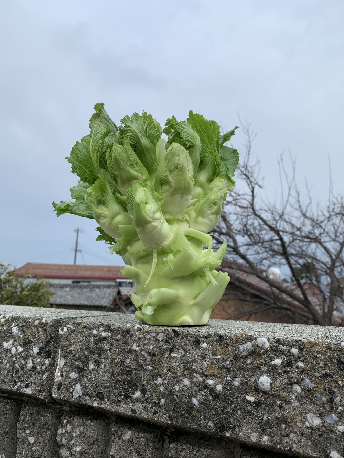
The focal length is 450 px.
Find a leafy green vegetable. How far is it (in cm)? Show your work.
Location: (157, 208)
Edges: (131, 116), (192, 323)
Size in the image = sqrt((192 - 131)**2 + (323 - 116)**2) = 216 px
Physical size ~ 31.2 cm
Distance = focal length * physical size / size in the image = 450 * 31.2 / 216 = 65.0 cm
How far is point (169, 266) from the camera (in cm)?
64.1
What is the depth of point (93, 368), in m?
0.639
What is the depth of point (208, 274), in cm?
64.4
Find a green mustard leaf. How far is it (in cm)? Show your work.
Location: (205, 131)
Edges: (191, 110), (218, 152)
Size in the image = sqrt((218 - 191)**2 + (152 - 110)**2) = 50 px
Physical size ~ 7.4 cm
Distance = focal length * physical size / size in the image = 450 * 7.4 / 50 = 66.6 cm
